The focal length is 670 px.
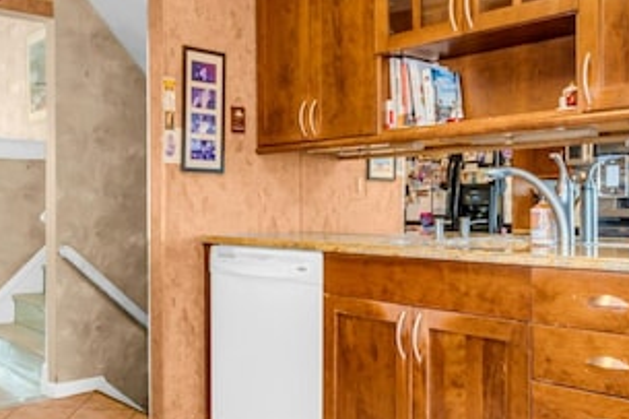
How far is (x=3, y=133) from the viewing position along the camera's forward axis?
507cm

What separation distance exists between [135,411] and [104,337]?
1.92ft

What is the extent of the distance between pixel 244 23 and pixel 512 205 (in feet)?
4.76

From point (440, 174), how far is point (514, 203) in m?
0.36

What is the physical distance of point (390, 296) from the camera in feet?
7.48

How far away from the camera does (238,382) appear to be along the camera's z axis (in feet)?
9.15

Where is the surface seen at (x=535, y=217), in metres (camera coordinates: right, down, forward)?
(0.70, 0.03, 2.29)

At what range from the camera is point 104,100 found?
3749 millimetres

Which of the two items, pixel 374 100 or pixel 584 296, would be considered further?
pixel 374 100

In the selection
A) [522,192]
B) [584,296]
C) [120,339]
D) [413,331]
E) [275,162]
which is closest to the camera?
[584,296]

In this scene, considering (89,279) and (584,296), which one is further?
(89,279)

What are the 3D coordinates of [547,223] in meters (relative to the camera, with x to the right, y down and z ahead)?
(0.74, 0.05, 2.28)

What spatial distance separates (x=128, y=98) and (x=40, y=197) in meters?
1.59

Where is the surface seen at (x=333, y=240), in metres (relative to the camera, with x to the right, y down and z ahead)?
(0.06, 0.12, 2.62)

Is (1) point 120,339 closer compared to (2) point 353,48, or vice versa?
(2) point 353,48

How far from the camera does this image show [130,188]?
3.90 m

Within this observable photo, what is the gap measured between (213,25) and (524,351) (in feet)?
6.30

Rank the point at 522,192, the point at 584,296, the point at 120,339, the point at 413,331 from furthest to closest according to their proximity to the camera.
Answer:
the point at 120,339, the point at 522,192, the point at 413,331, the point at 584,296

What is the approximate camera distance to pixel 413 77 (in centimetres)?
272

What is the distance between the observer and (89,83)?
3681mm

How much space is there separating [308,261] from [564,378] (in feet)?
3.20

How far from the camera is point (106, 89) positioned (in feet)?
12.3

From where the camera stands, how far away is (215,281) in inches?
114
